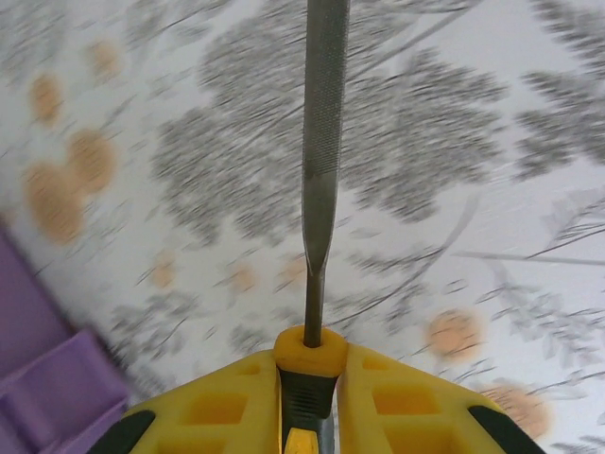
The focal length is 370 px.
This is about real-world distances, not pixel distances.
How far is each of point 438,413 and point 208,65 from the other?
0.144m

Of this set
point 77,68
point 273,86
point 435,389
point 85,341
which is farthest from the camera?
point 85,341

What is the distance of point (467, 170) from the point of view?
0.413 feet

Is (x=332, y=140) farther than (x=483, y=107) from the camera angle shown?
No

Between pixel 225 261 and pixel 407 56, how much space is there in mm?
114

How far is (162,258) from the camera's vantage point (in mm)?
186

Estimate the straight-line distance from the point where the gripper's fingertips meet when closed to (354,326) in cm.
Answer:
6.7

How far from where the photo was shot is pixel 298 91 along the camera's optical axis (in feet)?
0.456

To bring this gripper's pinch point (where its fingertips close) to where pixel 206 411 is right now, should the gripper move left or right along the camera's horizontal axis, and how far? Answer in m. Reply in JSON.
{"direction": "left", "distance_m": 0.020}

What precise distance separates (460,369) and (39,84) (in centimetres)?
23.7

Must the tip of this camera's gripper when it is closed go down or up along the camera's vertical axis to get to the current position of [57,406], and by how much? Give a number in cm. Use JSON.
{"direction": "down", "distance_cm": 5.9}

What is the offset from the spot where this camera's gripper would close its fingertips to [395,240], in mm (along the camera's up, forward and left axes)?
(30, 48, -33)

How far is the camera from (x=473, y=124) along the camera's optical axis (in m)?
0.121

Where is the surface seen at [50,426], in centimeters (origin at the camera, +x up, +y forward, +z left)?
(-10.2, 18.7, 13.0)

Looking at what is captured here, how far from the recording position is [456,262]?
0.135 metres

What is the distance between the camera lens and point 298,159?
0.479 feet

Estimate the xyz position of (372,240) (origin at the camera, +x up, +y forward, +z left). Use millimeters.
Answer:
(-5, 144, -26)

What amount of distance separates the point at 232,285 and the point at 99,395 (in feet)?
0.379

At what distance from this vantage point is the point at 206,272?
0.178m

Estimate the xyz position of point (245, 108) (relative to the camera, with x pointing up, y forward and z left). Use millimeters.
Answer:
(48, 148, 24)

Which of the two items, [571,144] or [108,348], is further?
[108,348]

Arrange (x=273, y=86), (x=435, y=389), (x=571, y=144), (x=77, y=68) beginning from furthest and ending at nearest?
(x=77, y=68), (x=273, y=86), (x=571, y=144), (x=435, y=389)

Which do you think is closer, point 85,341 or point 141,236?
point 141,236

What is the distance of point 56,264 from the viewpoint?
21.6cm

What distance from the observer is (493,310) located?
13.5 centimetres

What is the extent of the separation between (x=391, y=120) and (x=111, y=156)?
0.135 metres

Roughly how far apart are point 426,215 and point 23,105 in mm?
209
